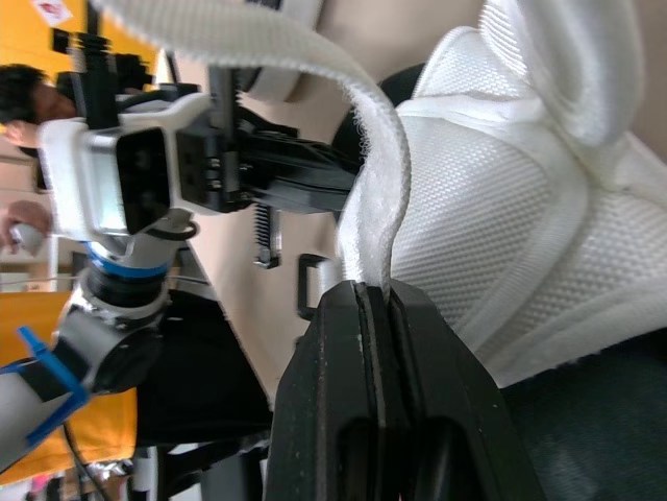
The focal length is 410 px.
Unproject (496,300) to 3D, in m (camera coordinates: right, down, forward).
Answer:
(0.036, 0.010, 0.090)

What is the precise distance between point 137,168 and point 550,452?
0.573ft

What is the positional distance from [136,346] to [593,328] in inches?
12.82

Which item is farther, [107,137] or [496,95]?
[107,137]

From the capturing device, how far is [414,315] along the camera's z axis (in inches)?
2.81

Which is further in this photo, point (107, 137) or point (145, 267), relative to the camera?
point (145, 267)

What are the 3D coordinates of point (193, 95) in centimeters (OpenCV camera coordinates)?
(-7.3, -8.2, 20.9)

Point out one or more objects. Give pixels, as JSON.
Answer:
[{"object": "white strap", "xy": [313, 64]}]

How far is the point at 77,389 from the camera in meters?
0.299

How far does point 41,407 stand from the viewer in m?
0.280

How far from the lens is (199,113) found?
0.659 ft

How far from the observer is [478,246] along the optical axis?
9.4cm

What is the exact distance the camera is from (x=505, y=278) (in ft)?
0.293

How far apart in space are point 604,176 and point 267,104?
26.1 centimetres

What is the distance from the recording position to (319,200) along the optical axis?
182 mm

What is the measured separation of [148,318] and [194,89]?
0.620 ft

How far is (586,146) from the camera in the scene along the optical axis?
8.5cm
